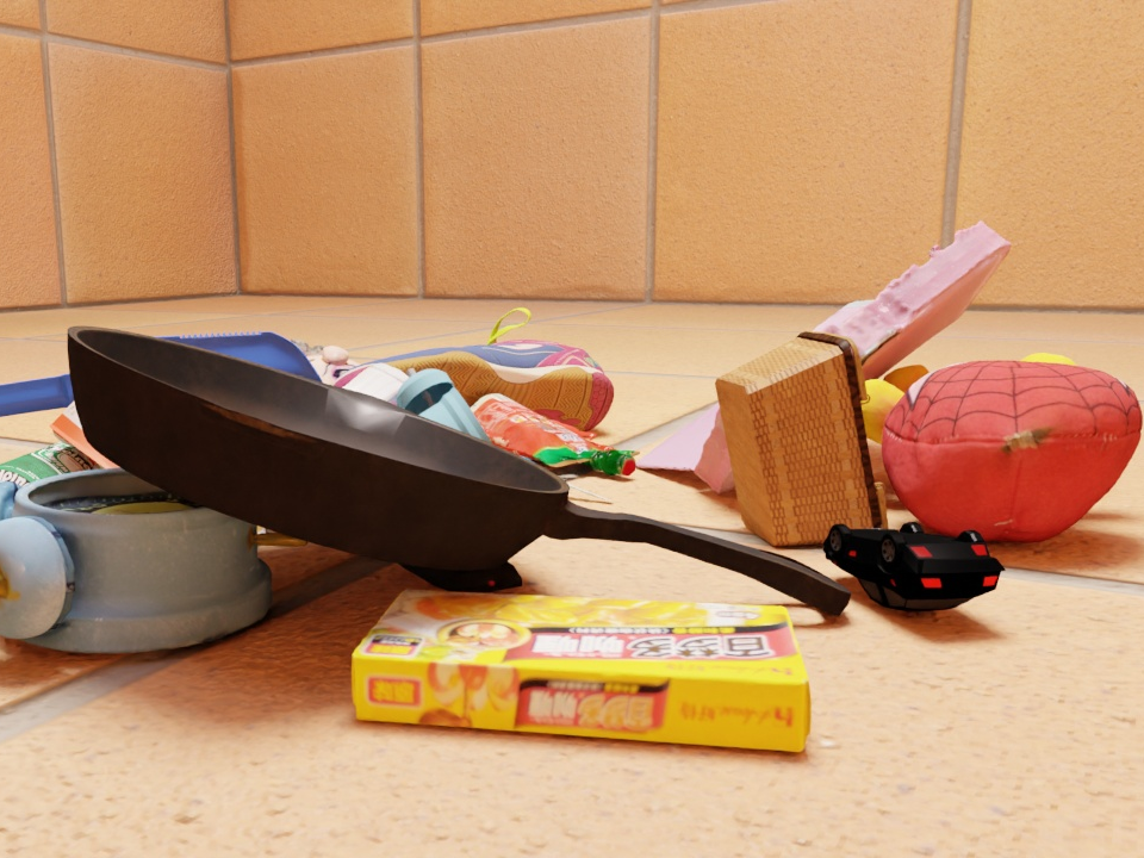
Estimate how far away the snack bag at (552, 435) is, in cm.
80.2
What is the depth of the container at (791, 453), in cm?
59.5
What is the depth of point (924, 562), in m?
0.47
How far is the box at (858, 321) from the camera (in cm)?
73.7
